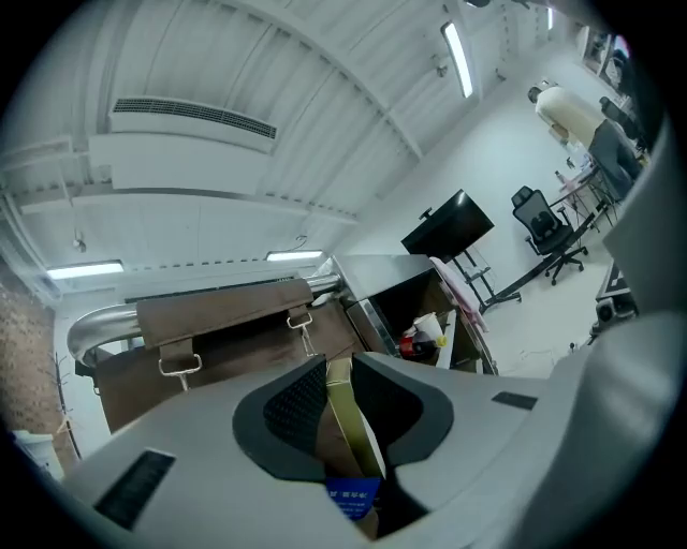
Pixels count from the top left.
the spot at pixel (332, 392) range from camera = 9 cm
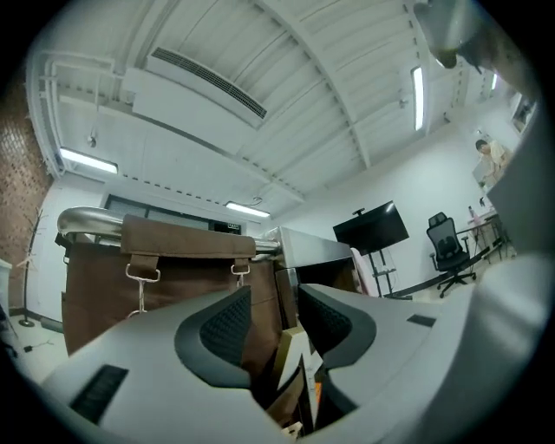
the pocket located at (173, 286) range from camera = 10 cm
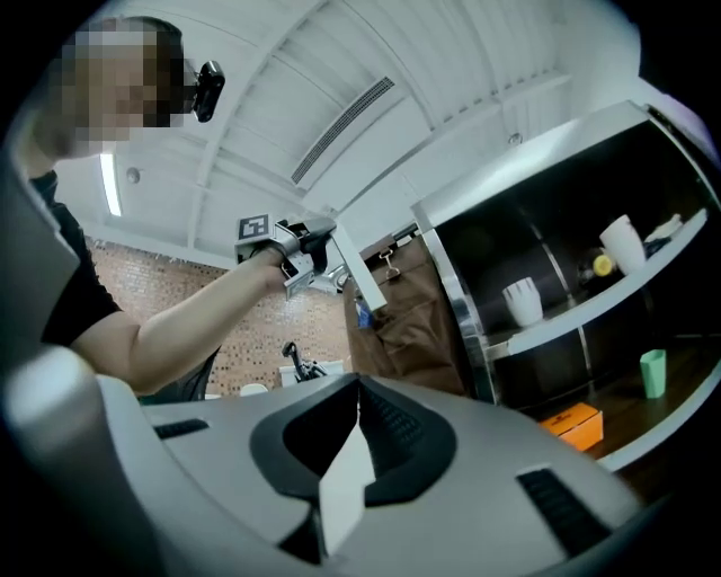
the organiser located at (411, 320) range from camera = 27 cm
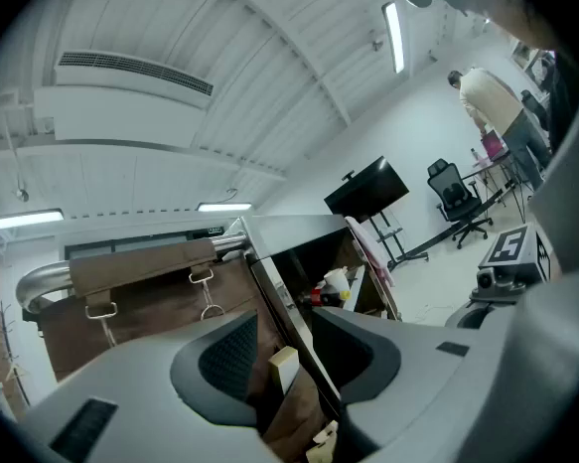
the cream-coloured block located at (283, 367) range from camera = 15 cm
